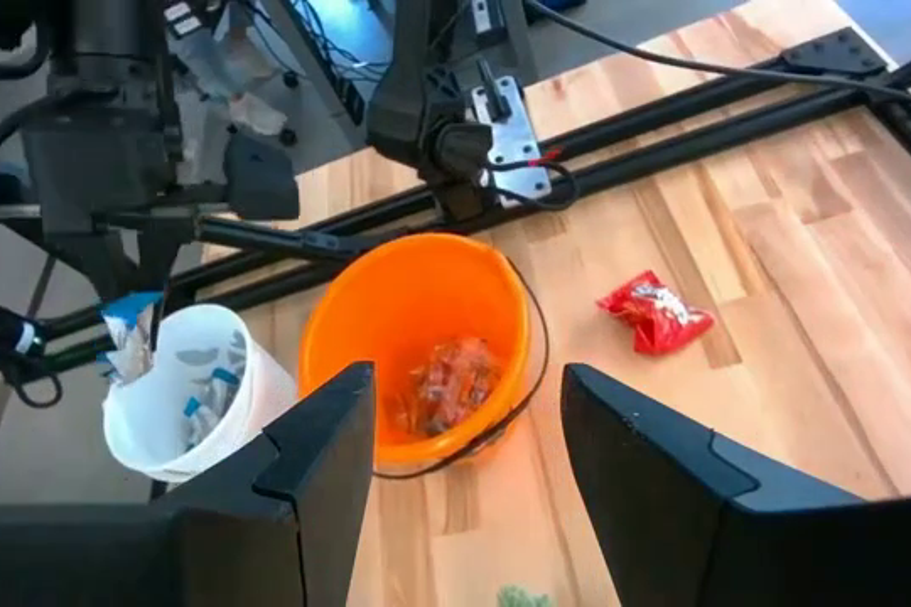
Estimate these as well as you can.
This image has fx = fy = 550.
Find: distance between gripper tips and the red gummy. Measure in m.
Answer: 0.360m, roughly.
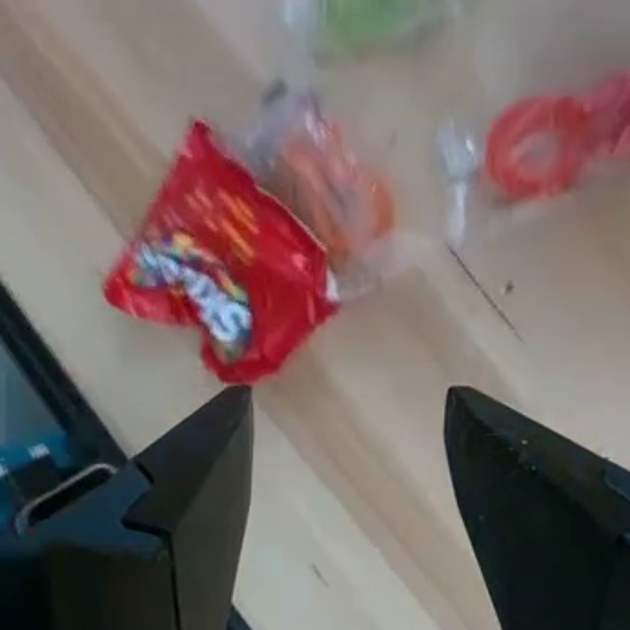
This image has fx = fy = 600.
Find: distance between gripper tips and the red candy packet seen at column 221, row 270. Measure in m.
Answer: 0.091m, roughly.
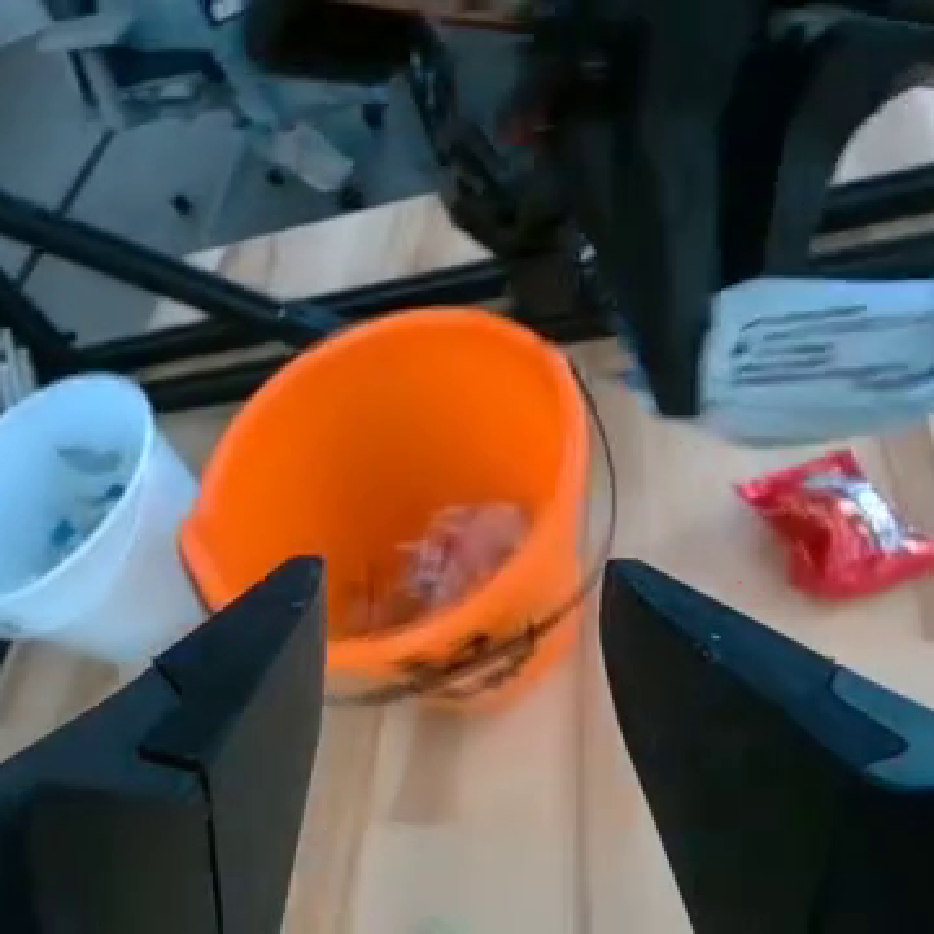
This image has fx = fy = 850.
Find: distance between gripper tips and the small red sweet. Measure in m.
Answer: 0.306m, roughly.
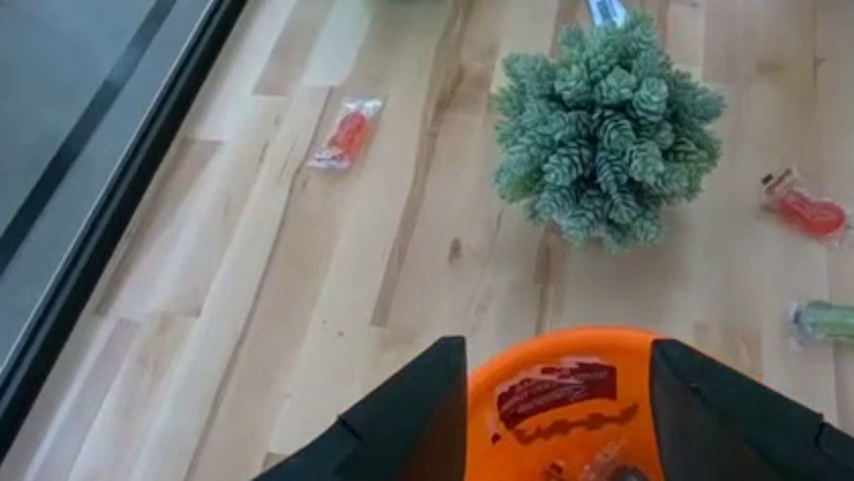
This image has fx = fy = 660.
Find: distance between gripper tips and the orange bucket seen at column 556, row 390. Measure in m.
Answer: 0.220m, roughly.
